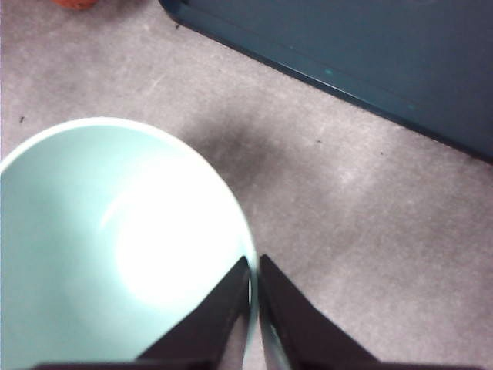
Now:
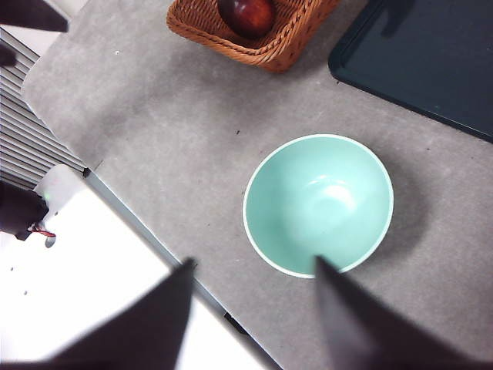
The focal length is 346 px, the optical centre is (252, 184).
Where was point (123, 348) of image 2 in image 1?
on the gripper
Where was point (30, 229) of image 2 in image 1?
out of view
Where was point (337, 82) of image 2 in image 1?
[177, 26]
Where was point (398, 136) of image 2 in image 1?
[276, 120]
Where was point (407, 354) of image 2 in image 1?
on the gripper
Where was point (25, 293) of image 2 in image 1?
out of view
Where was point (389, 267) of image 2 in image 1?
hidden
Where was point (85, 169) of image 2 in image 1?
out of view
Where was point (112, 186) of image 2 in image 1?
out of view
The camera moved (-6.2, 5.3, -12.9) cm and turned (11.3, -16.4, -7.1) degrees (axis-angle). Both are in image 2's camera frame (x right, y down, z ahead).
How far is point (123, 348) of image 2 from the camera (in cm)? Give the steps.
Same point in image 1: it moves with the camera, so can't triangulate
Depth ≈ 7.1 cm
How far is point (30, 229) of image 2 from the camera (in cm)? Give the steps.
Same point in image 1: out of view, so can't triangulate
Depth ≈ 48.0 cm
